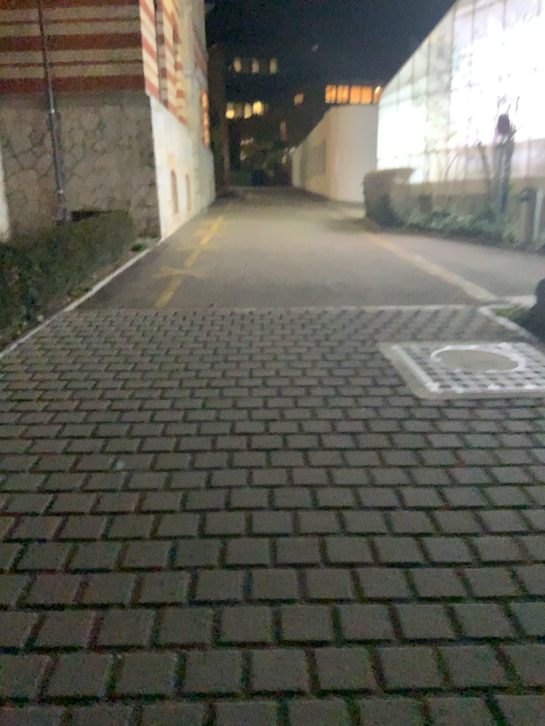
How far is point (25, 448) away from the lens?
3281 millimetres

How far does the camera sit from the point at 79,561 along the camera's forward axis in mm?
2334

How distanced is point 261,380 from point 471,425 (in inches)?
58.3

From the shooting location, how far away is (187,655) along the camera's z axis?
1.88 metres

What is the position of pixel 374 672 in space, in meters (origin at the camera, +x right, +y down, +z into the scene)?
(0.31, 0.95, 1.83)

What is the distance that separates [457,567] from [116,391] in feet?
8.40

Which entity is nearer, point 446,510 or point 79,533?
point 79,533

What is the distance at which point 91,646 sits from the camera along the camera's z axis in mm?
1920

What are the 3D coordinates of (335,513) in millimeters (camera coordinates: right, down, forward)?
(280, 698, 2684)

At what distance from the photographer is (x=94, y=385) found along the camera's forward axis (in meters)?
4.21

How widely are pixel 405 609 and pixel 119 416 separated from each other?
7.15 ft

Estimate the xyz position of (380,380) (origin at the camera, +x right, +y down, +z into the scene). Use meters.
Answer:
(0.78, 0.18, 4.34)

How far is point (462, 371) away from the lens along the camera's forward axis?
14.8ft

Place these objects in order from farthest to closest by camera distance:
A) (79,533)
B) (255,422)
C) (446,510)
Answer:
(255,422)
(446,510)
(79,533)

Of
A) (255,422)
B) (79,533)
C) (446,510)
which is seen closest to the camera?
(79,533)

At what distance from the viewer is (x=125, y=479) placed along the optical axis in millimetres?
2955

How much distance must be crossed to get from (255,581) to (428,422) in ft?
5.82

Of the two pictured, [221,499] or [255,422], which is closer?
[221,499]

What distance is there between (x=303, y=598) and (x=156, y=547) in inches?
25.4

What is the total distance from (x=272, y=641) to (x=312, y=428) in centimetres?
170

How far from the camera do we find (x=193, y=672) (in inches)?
71.8

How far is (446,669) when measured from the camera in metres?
1.84

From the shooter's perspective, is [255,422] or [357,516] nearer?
[357,516]
